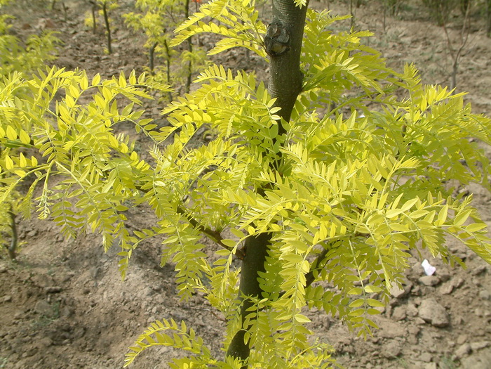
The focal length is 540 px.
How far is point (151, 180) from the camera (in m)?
0.633
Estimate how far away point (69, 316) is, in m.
1.444
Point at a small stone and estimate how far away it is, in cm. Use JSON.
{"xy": [433, 313], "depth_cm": 157.8}
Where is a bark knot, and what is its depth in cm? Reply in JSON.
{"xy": [276, 39], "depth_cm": 67.2}
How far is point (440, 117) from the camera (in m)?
0.656
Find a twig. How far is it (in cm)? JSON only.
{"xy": [209, 232], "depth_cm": 74.2}
